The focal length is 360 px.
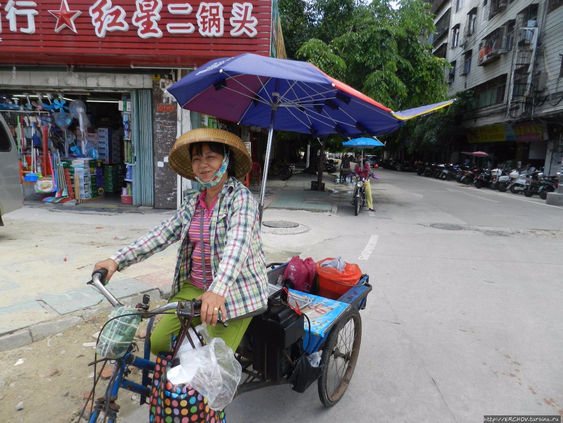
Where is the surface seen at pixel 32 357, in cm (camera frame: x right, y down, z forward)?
(-212, 124, 308)

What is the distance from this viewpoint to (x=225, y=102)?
3.48 meters

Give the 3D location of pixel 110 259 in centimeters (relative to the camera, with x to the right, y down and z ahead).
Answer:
(-95, 26, 201)

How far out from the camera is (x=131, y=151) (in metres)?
9.34

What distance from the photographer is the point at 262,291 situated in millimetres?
2086

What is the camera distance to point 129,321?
1.62 metres

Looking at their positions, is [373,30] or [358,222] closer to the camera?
[358,222]

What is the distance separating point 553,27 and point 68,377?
2427cm

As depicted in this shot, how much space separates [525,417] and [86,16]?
10.1 m

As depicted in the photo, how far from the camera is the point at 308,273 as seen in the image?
319 centimetres

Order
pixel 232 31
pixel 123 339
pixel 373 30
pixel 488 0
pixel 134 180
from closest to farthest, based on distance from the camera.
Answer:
pixel 123 339 < pixel 232 31 < pixel 134 180 < pixel 373 30 < pixel 488 0

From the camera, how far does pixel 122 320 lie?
5.29 ft

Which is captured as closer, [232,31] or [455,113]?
[232,31]

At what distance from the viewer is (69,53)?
8.07m

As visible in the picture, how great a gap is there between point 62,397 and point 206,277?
5.07 ft

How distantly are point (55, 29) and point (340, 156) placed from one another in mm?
57463

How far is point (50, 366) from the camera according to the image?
298cm

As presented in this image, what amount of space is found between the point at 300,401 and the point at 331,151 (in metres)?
26.8

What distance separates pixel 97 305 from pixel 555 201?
15441 mm

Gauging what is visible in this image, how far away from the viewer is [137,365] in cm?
181

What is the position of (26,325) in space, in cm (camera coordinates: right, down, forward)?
(-234, 105, 332)

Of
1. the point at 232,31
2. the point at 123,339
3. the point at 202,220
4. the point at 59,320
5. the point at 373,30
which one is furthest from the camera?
the point at 373,30

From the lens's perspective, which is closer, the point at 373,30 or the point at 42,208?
the point at 42,208
